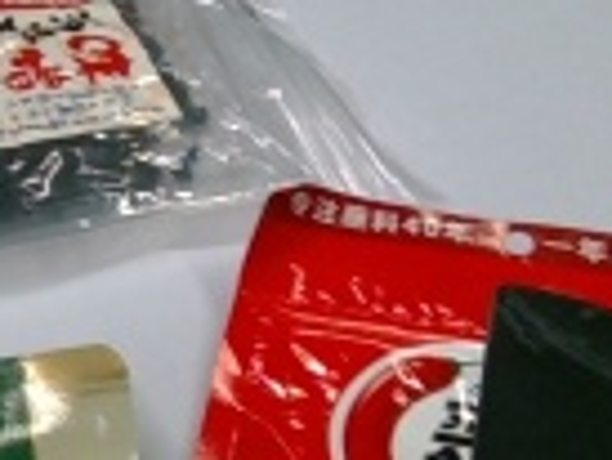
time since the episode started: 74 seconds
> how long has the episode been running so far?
it's been running for 74 seconds.
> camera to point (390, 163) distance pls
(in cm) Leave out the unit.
36.2
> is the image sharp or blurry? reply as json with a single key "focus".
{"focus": "blurry"}
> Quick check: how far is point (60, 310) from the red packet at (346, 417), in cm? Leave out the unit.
9.3
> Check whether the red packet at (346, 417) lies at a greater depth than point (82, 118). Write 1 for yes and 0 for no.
0
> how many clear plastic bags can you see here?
there's one clear plastic bag, at the top left.
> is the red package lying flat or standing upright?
lying flat
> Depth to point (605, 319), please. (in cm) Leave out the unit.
9.7
